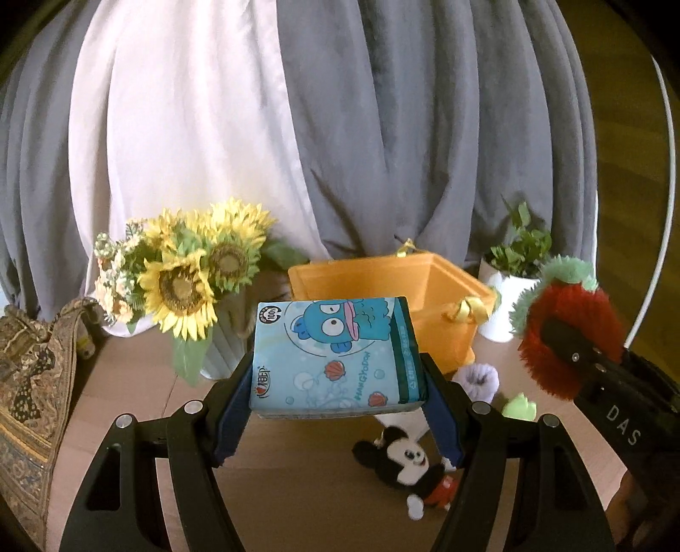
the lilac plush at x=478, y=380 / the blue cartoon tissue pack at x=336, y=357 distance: 32.4 cm
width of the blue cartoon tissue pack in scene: 6.3 cm
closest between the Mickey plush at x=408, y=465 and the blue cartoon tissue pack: the blue cartoon tissue pack
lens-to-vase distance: 35.1 cm
